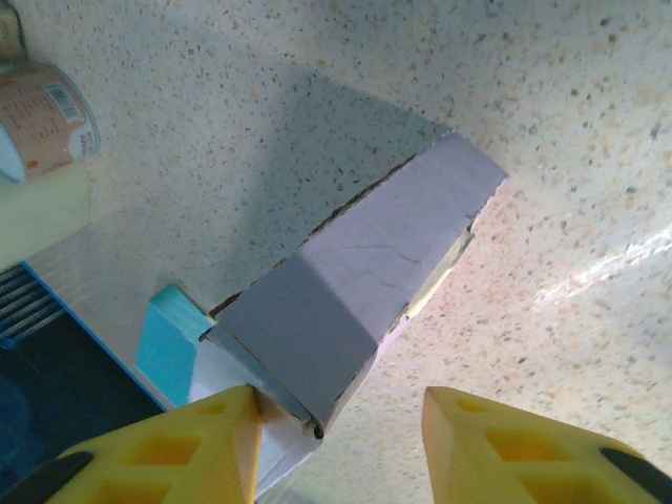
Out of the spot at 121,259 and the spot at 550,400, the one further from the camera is the spot at 121,259.
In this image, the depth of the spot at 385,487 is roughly 15.0 in.
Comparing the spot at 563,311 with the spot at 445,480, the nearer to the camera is the spot at 445,480.
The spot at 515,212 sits 6.8 in from the camera.
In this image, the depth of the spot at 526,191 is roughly 6.5 in.
